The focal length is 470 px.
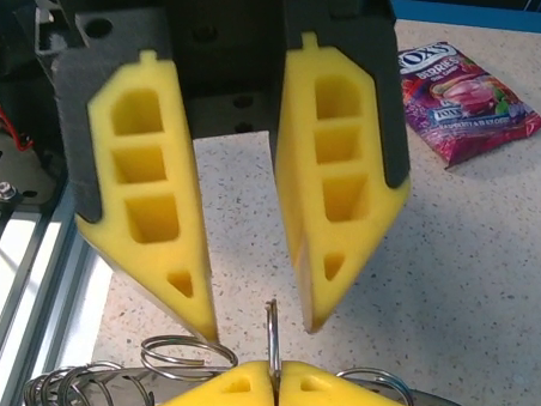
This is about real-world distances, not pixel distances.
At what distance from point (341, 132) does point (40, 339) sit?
0.273m

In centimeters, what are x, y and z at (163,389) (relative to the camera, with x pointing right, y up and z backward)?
(-5.9, -10.3, -25.5)

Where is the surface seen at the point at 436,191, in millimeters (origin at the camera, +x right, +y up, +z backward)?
(146, 10, -412)

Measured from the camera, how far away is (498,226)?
1.292 feet

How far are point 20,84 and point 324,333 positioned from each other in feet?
0.925

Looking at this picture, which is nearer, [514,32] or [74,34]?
[74,34]

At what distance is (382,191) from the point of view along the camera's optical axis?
107 millimetres

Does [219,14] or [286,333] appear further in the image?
[286,333]

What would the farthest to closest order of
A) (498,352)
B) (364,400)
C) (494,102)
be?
1. (494,102)
2. (498,352)
3. (364,400)

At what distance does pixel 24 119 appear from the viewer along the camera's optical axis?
1.201ft

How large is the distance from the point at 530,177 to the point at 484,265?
0.125 meters

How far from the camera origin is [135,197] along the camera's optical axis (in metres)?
0.099

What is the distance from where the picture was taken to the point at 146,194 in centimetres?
10.0

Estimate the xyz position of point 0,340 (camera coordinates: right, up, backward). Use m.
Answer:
(-0.172, -0.088, -0.294)

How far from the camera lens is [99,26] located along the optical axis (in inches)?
4.36

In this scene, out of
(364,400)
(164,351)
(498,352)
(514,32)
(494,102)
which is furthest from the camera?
(514,32)

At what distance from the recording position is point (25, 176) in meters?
0.368

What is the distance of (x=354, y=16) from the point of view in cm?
11.4

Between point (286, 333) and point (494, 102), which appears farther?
point (494, 102)

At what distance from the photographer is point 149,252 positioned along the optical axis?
99mm

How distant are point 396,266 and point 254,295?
4.44 inches

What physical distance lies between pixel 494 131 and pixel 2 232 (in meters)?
0.430

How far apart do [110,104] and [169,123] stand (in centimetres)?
1.3
